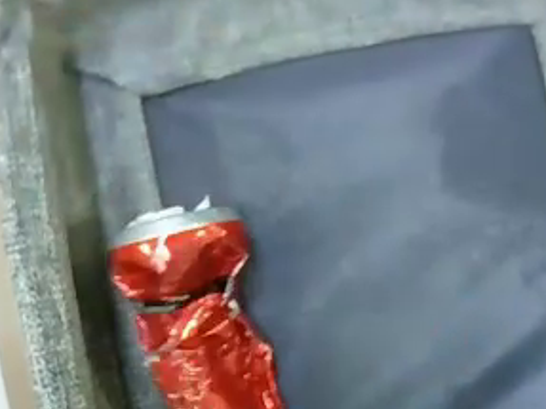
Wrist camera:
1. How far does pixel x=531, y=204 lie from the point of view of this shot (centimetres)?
around 26.4 cm
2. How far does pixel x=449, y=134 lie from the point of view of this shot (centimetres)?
around 26.8 cm
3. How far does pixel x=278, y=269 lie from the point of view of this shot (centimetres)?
around 27.5 cm
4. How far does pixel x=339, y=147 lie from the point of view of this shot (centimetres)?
around 27.4 cm
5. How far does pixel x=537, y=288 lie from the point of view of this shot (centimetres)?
around 26.3 cm
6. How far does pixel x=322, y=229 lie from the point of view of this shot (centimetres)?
around 27.4 cm
